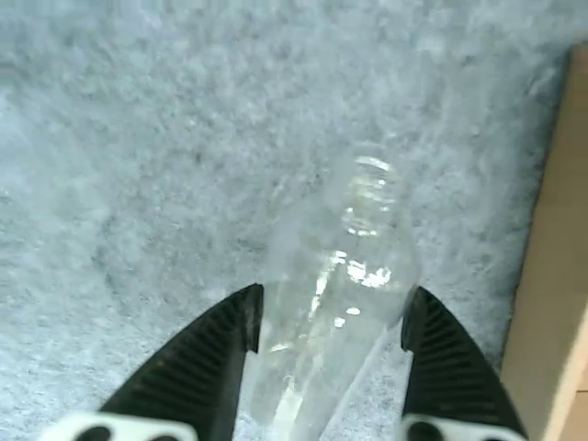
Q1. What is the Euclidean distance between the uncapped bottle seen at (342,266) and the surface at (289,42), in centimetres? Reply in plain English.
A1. Taking depth into account, the uncapped bottle seen at (342,266) and the surface at (289,42) are 7.3cm apart.

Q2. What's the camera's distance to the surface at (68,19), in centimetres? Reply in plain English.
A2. The distance between the lens and the surface at (68,19) is 11.2cm.

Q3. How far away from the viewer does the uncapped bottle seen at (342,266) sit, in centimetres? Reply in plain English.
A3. From the lens, the uncapped bottle seen at (342,266) is about 14.4cm away.

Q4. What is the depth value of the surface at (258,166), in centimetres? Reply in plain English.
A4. Measured from the camera, the surface at (258,166) is 13.4cm away.

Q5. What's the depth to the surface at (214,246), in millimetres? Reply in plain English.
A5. The estimated depth of the surface at (214,246) from the camera is 154mm.

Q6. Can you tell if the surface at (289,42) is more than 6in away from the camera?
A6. no

